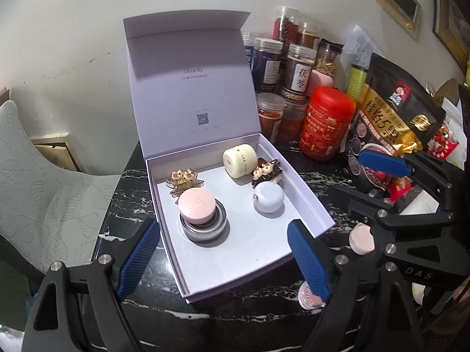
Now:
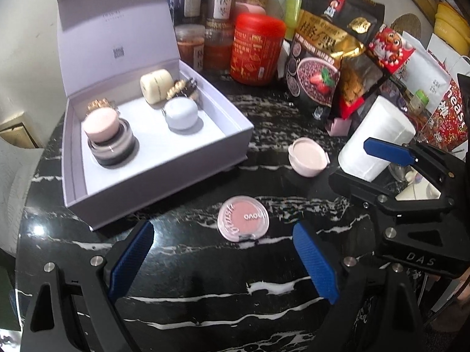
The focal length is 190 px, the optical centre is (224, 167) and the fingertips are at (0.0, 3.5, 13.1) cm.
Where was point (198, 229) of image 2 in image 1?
[283, 302]
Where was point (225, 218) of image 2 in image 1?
[304, 293]
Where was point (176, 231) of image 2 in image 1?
[266, 303]
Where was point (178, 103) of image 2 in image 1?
[269, 190]
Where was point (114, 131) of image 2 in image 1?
[211, 216]
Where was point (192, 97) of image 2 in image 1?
[275, 179]
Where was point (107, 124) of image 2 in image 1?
[207, 212]
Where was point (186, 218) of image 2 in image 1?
[275, 294]
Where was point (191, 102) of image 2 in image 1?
[278, 188]
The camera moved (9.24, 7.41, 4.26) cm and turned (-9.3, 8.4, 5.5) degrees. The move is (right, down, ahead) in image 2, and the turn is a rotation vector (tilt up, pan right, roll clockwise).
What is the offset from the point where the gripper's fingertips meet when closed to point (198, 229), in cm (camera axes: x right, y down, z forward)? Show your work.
Match in image 1: (283, 302)
Lens distortion: too large to triangulate
Depth ~ 19.6 cm
Right of the camera ~ -2.8 cm
Down from the camera ~ 6.7 cm
Offset = (right, down, depth) - fingertips = (-2.8, 6.7, 19.6) - (0.0, 3.5, 13.1) = (-2.8, 3.2, 6.5) cm
If I closed now, would that point be between the fingertips? no
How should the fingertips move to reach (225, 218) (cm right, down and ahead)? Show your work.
Match in image 1: (304, 293)
Lens distortion: too large to triangulate
Depth ~ 19.6 cm
Right of the camera ~ 0.0 cm
Down from the camera ~ 5.4 cm
Offset = (right, down, depth) - fingertips = (0.0, 5.4, 19.6) - (0.0, 3.5, 13.1) = (0.0, 1.9, 6.5) cm
If I closed now, would that point be between the fingertips? no
